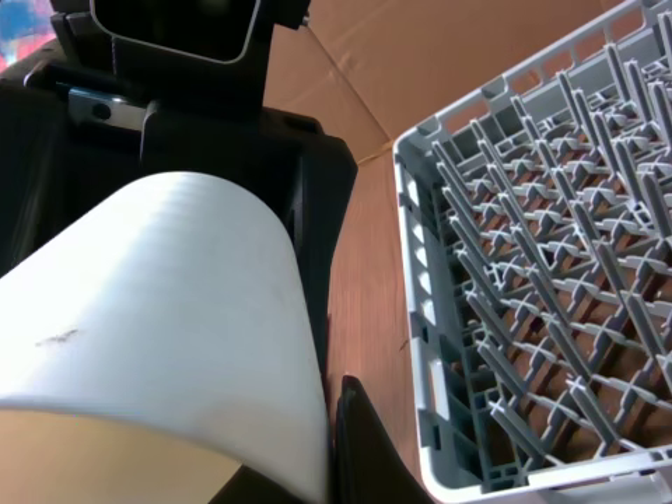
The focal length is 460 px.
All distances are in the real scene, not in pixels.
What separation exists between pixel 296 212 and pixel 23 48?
0.800 m

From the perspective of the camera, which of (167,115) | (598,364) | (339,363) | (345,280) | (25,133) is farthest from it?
(345,280)

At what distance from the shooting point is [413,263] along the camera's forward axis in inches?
18.57

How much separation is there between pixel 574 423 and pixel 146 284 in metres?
0.386

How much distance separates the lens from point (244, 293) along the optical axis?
8.1cm

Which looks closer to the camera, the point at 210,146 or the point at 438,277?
the point at 210,146

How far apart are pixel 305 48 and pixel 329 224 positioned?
27.42 inches

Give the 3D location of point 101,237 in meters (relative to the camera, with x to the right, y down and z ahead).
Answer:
(-0.043, -0.003, 0.082)

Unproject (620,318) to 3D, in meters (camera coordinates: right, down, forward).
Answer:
(0.238, 0.056, 0.385)

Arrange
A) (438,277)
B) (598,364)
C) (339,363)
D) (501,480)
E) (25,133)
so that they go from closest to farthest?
(25,133)
(501,480)
(598,364)
(438,277)
(339,363)

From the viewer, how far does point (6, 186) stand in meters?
0.107

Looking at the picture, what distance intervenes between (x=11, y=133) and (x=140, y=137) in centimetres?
4.2

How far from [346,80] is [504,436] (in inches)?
24.14

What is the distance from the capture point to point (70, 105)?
140mm

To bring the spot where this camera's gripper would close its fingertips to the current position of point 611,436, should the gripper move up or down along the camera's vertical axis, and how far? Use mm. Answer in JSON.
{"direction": "down", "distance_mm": 98}

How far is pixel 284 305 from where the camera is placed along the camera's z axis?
8.9 cm

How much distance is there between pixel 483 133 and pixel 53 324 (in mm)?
622

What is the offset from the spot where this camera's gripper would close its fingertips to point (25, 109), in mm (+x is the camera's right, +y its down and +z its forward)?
(-79, -72, 22)

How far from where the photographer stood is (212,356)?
6.1cm

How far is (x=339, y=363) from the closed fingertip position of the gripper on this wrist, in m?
0.495

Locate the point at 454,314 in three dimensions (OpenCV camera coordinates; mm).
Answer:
(123, 65, 478)

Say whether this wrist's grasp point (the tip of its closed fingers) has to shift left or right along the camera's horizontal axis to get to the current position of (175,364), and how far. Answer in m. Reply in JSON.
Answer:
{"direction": "left", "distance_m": 0.017}

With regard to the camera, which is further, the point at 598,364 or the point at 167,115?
the point at 598,364

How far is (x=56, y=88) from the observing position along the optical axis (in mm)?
139

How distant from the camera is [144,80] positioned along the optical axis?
0.145 m

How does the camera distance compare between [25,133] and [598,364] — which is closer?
[25,133]

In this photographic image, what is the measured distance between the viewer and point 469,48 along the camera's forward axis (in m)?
0.736
